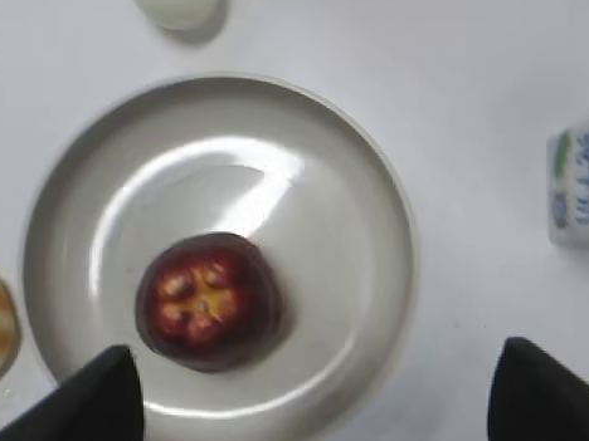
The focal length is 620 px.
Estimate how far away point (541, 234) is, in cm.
33.1
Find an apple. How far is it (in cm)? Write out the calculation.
Position in the image: (207, 299)
Endpoints: (140, 333), (272, 277)
Size in the image = √((272 − 140)² + (333 − 277)²) = 143 px
True size ≈ 6.7 cm
Distance from the camera = focal length × true size / size in the image = 620 × 6.7 / 143 = 29.0 cm
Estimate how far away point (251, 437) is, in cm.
32.0
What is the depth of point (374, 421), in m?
0.33
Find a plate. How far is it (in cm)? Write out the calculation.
Position in the image: (356, 174)
Endpoints: (71, 144), (374, 386)
Size in the image = √((374 − 71)² + (386 − 144)²) = 388 px
True size ≈ 19.9 cm
Distance from the camera = focal length × true size / size in the image = 620 × 19.9 / 388 = 31.8 cm
